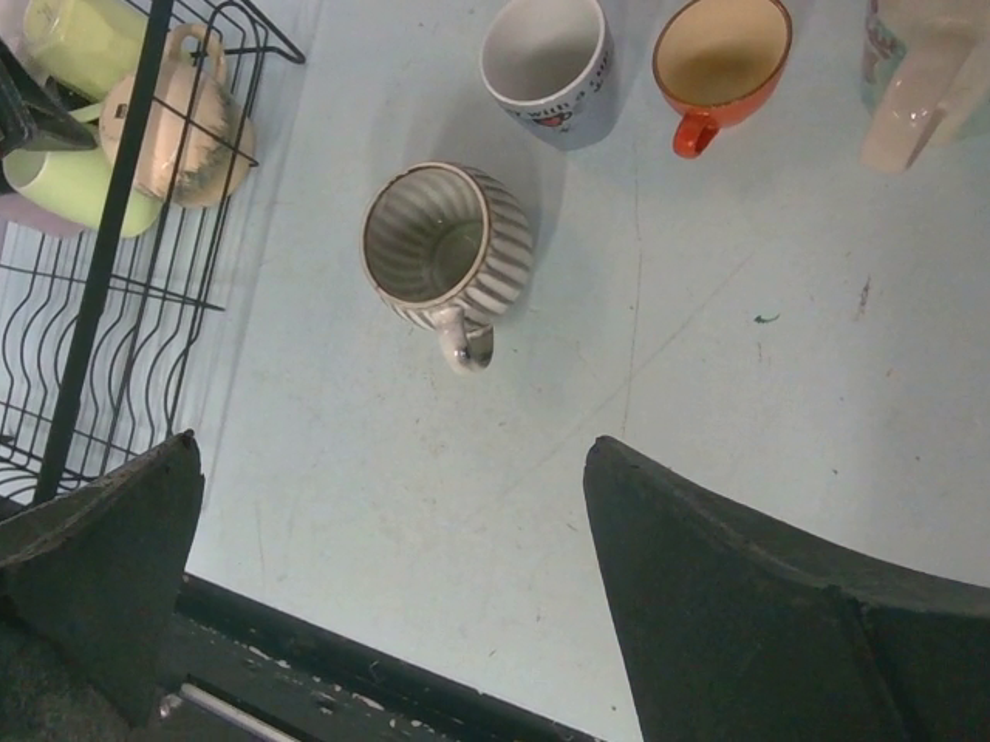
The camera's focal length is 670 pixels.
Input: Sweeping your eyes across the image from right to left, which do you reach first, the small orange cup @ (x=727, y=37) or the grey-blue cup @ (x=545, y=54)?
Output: the small orange cup
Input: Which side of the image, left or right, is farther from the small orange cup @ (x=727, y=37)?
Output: left
